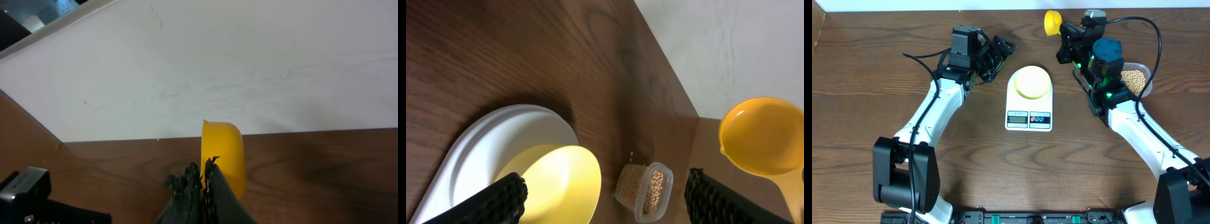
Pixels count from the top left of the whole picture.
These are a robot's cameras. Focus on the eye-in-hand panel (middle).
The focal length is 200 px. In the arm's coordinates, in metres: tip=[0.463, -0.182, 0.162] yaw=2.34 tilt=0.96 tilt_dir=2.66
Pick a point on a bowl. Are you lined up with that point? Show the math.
Bowl: pixel (558, 180)
Going straight down, the gripper lands at: (474, 129)
Gap right in the picture ≈ 0.076 m
Gap up in the picture ≈ -0.078 m
Picture right, in the arm's axes = (cos(yaw), sin(yaw)) = (cos(2.34), sin(2.34)) = (-0.696, 0.718)
Picture up, in the arm's axes = (-sin(yaw), cos(yaw)) = (-0.718, -0.696)
Move = gap right × picture right + gap up × picture up = 0.076 × (-0.696, 0.718) + (-0.078) × (-0.718, -0.696) = (0.003, 0.109) m
Target = tip + move = (0.463, -0.182) + (0.003, 0.109) = (0.466, -0.073) m
Length of the move = √(0.003² + 0.109²) = 0.109 m
Lined up (within 0.02 m)? 0.109 ≥ 0.02, so no
